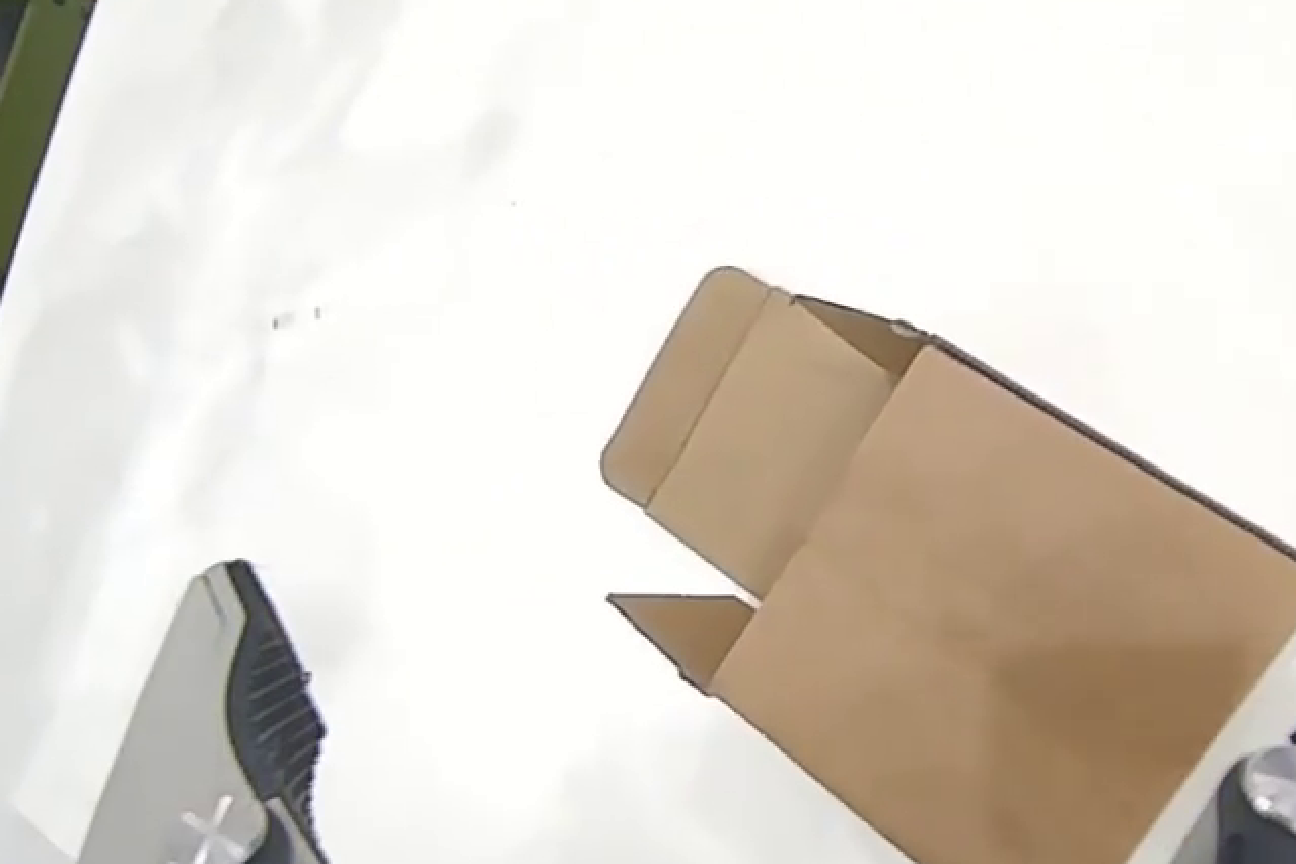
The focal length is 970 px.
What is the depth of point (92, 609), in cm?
40.8
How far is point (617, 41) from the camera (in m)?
0.328
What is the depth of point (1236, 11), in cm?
24.8
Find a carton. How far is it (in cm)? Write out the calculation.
Position in the image: (1002, 633)
Edges: (783, 752), (1039, 401)
Apparent span = √((1039 − 783)² + (752 − 401)²) = 434 px
Actual span ≈ 8.5 cm
Distance = focal length × actual span ÷ apparent span = 970 × 8.5 ÷ 434 = 19.0 cm
